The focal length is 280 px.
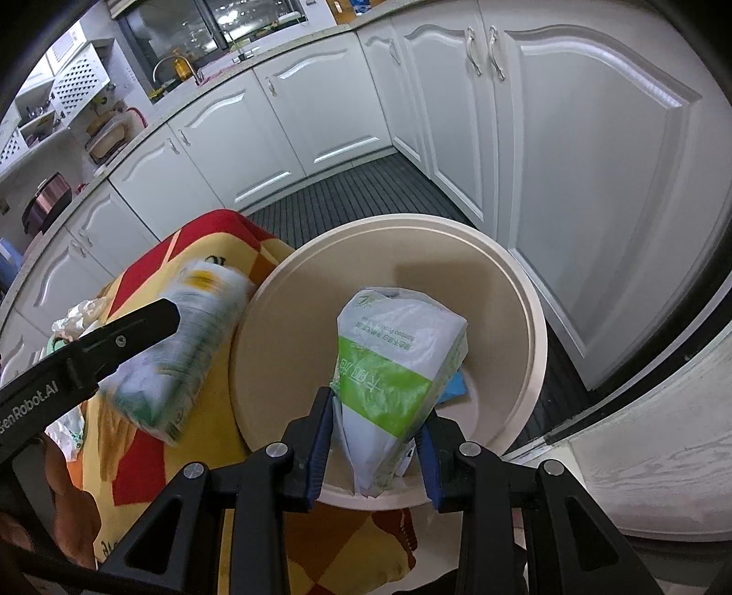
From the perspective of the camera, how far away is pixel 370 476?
86 mm

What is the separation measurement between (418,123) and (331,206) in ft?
1.707

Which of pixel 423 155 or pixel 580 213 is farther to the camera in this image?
pixel 423 155

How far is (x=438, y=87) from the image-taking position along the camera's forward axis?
516 mm

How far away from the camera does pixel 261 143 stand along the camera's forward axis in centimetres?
104.8

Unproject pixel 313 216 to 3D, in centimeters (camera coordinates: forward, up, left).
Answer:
(113.7, 46.9, 24.0)

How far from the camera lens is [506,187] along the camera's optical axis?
505 mm

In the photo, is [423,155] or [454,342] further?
[423,155]

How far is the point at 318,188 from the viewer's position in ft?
4.152

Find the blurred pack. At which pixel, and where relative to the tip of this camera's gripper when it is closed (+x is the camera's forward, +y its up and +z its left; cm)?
[184, 347], offset (-0.3, 2.5, 9.9)

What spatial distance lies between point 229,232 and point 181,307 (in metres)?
0.156

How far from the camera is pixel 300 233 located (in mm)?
1096

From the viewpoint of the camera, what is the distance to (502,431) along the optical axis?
5.84 inches

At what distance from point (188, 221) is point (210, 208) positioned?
156 mm

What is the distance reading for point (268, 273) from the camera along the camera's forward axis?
299 millimetres

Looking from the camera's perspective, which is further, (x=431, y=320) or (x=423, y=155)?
(x=423, y=155)

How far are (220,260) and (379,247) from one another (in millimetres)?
164

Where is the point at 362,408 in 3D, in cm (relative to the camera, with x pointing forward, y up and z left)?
(9.3, -2.8, 0.2)
